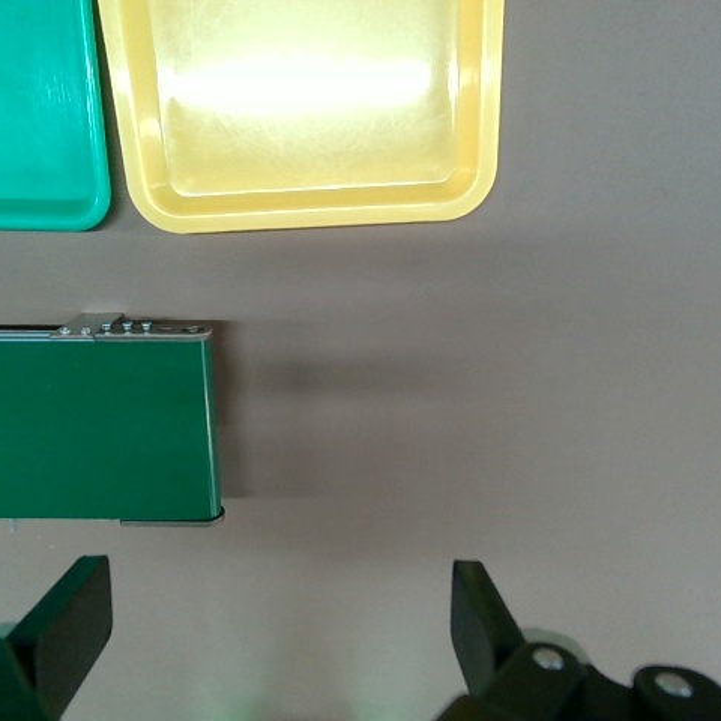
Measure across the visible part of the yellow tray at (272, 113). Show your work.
Actual size ≈ 26.3 cm
Opposite edges: (117, 116), (497, 116)
Size in the image = 497 - 117 = 380 px
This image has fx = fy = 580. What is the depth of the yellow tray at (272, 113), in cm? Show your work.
Depth = focal length * actual size / size in the image = 580 * 26.3 / 380 = 40.1 cm
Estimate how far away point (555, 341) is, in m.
0.48
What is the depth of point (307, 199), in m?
0.43
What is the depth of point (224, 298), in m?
0.47
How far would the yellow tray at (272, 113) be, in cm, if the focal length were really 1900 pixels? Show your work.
Depth = focal length * actual size / size in the image = 1900 * 26.3 / 380 = 131.5 cm
